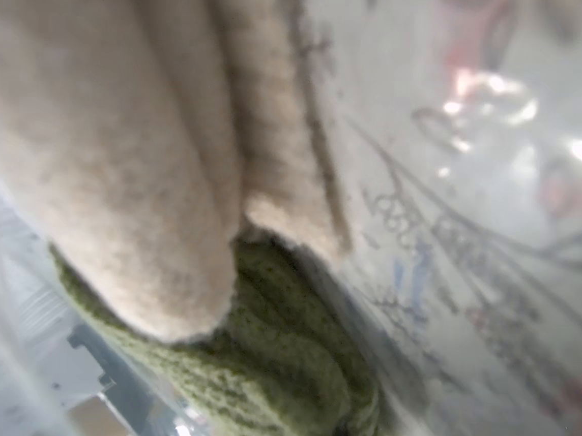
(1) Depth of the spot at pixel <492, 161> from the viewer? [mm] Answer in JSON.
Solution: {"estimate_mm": 33}
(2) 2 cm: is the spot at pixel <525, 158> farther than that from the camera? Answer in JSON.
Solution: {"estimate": true}
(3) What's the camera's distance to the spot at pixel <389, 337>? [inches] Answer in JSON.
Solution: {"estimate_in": 2.9}
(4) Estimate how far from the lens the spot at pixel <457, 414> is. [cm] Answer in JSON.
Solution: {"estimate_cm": 6.4}
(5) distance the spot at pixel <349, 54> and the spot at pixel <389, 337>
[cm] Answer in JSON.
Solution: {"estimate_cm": 5.6}
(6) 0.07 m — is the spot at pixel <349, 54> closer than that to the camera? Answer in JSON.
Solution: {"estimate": true}
